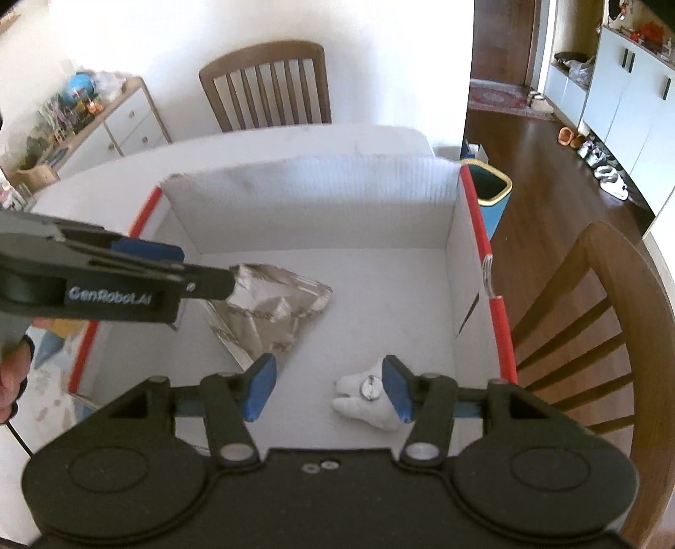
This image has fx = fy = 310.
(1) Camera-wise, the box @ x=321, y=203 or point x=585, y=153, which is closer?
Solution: box @ x=321, y=203
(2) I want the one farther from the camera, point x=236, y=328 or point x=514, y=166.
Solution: point x=514, y=166
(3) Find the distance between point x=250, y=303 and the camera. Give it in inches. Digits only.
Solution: 10.4
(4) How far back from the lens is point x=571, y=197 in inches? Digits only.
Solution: 52.7
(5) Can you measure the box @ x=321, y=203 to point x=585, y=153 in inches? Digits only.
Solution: 89.1
